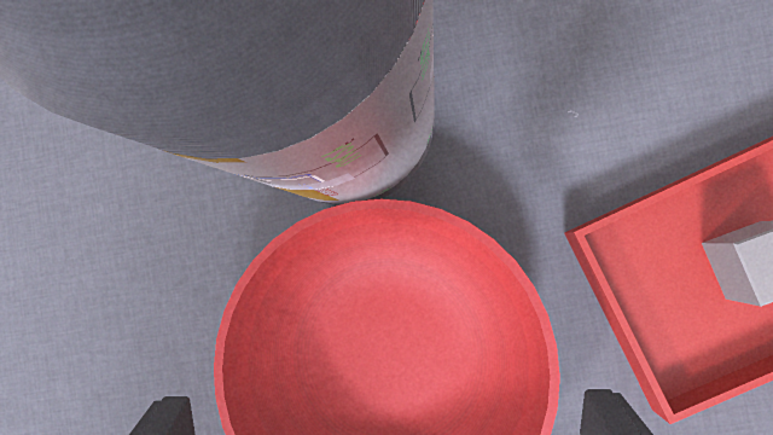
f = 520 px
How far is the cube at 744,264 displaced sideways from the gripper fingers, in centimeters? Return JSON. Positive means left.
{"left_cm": -11}
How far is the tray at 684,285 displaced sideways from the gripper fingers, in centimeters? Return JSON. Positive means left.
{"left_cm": -11}
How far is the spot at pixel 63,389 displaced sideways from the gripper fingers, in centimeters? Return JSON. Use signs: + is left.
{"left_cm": 13}
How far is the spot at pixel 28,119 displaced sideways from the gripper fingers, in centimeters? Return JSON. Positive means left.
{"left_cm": 15}
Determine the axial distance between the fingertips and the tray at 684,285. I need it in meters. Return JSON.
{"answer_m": 0.06}
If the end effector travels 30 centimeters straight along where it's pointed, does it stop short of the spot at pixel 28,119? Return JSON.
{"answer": false}
